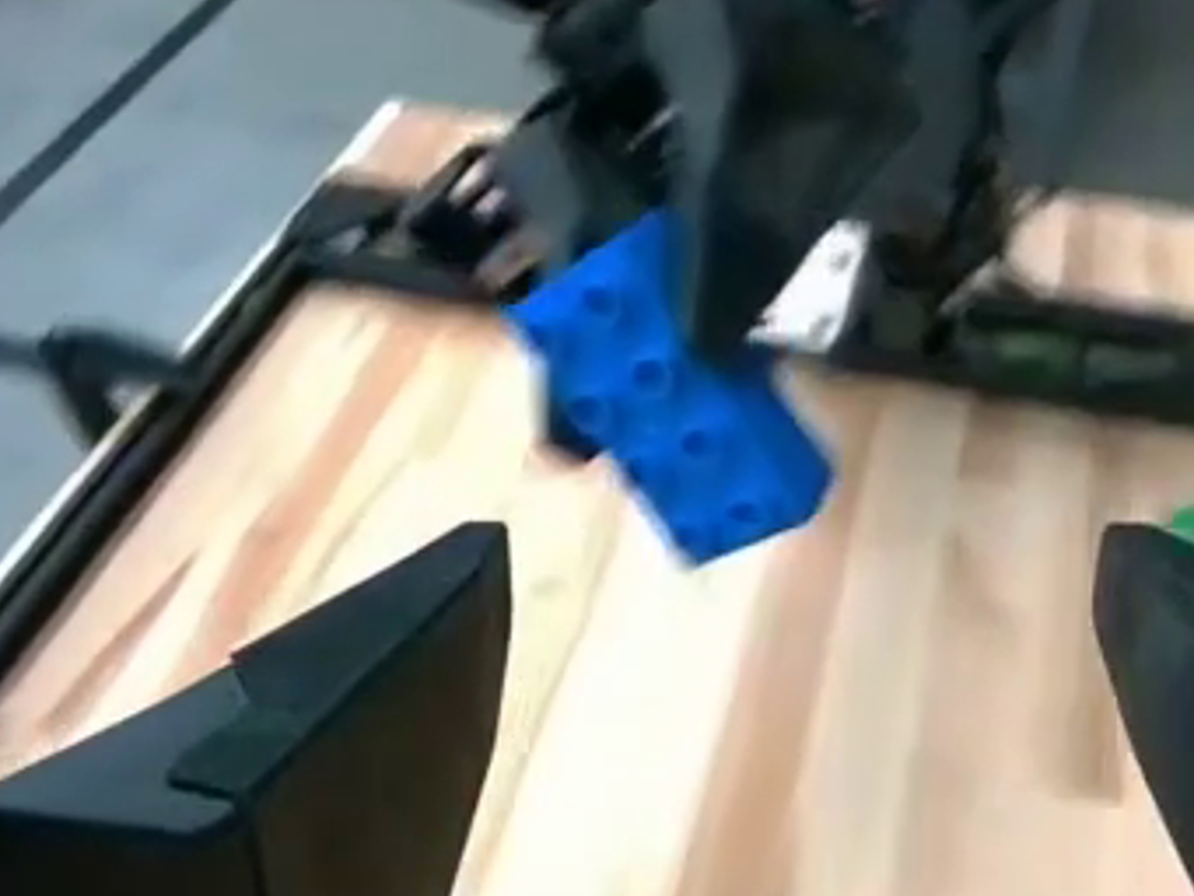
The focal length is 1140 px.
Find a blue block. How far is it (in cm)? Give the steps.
Pixel: (691, 425)
Opposite edges: (575, 265), (772, 533)
Size in pixels = sqrt((772 - 575)^2 + (533 - 265)^2) = 333 px
Physical size ≈ 6.2 cm
Depth = focal length * physical size / size in pixels = 1140 * 6.2 / 333 = 21.2 cm
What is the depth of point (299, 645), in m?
0.08
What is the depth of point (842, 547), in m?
0.55
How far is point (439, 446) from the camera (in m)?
0.60
